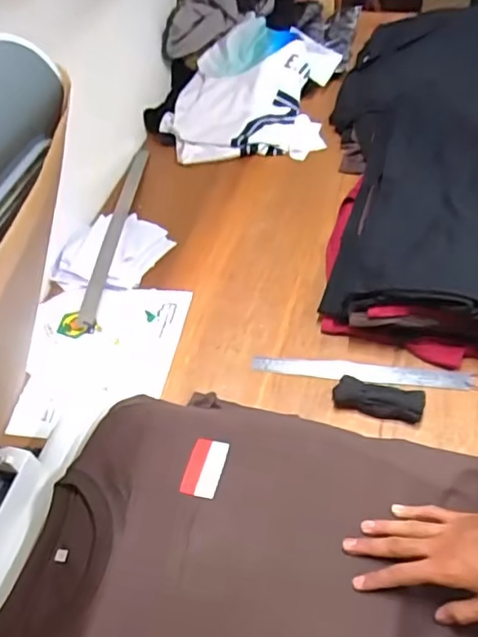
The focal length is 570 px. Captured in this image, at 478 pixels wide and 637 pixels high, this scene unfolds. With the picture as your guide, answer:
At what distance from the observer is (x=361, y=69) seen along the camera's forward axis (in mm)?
1337

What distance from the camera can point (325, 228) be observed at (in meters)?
1.064

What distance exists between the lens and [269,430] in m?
0.683

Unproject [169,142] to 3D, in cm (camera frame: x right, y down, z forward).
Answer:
(-14.6, -37.4, 125.4)

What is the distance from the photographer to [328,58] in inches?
53.73

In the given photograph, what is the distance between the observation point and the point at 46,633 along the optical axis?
0.555 metres

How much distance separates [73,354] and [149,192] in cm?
40.6

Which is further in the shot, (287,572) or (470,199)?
(470,199)

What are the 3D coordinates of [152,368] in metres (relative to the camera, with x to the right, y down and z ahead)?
(-0.132, 0.079, 0.882)

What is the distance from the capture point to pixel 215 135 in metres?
1.266

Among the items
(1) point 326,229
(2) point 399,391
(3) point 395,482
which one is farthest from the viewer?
(1) point 326,229

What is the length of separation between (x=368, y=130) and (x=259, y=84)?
30.7cm

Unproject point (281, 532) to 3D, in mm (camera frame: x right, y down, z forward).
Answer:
(47, 236, 610)

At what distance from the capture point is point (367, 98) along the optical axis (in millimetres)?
1238

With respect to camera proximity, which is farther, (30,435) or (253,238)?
(253,238)

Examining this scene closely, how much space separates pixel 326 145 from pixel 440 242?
445 millimetres

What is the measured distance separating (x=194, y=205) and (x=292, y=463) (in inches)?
24.85

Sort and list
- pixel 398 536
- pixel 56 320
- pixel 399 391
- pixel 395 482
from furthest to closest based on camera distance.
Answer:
pixel 56 320, pixel 399 391, pixel 395 482, pixel 398 536

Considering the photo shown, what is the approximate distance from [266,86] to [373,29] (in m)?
0.388

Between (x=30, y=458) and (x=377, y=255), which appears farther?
(x=377, y=255)

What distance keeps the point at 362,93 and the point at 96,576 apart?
1090 mm

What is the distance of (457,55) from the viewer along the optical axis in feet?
4.269

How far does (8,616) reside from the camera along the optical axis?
0.561 metres
